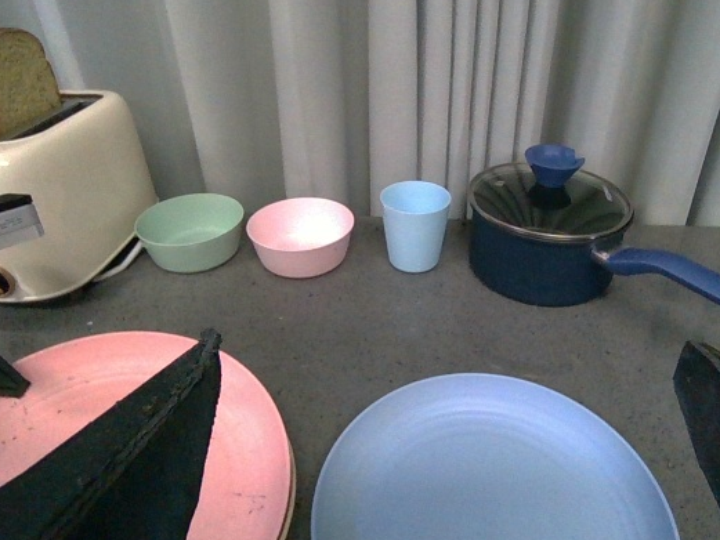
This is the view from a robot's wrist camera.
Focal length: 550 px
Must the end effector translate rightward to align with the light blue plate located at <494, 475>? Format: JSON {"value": true}
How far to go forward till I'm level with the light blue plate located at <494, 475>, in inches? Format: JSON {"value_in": 6.8}
